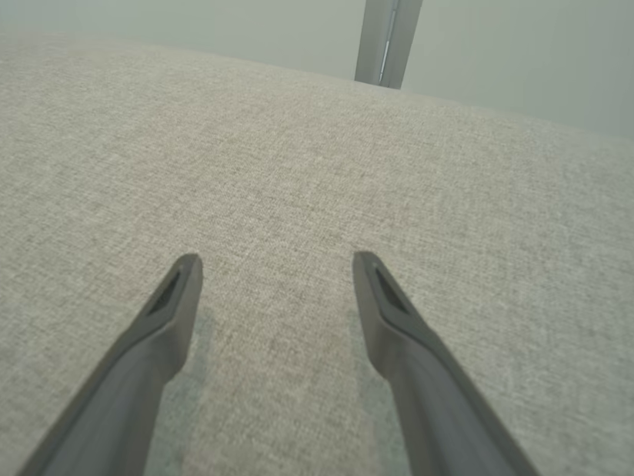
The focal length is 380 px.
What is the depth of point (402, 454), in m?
0.09
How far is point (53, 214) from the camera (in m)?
0.15
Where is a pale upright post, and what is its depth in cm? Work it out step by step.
Pixel: (388, 18)
Edge pixels: (363, 15), (416, 23)
Size in pixels = sqrt((416 - 363)^2 + (23 - 15)^2) = 54 px
True size ≈ 6.7 cm
Distance = focal length * true size / size in pixels = 380 * 6.7 / 54 = 47.1 cm
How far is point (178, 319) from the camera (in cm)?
8.5
